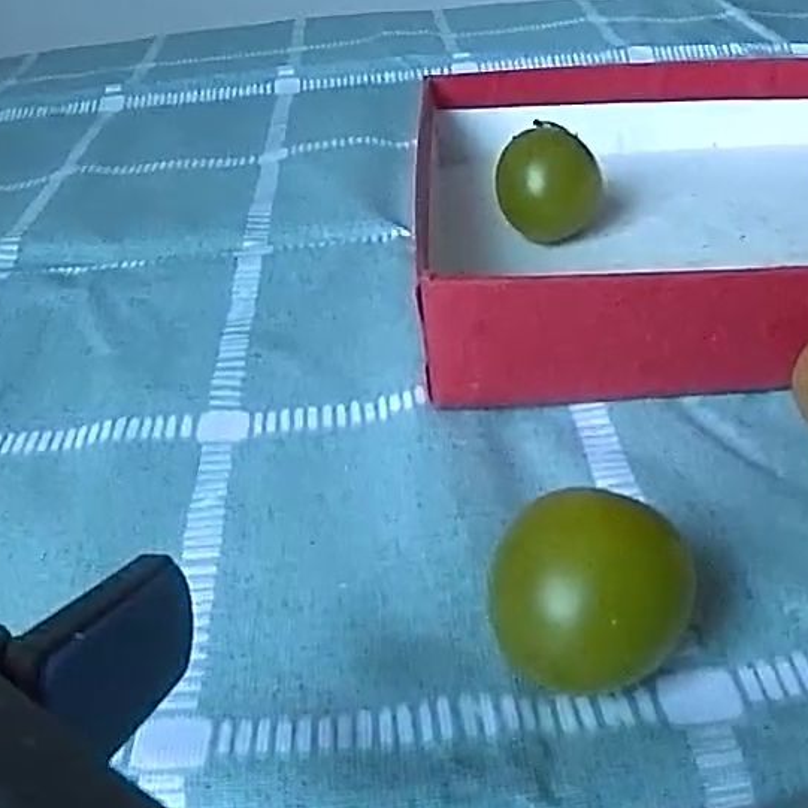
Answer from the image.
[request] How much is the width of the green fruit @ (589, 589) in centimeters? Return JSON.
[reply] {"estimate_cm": 3.2}
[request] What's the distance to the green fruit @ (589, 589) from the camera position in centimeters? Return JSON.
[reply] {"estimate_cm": 16.8}
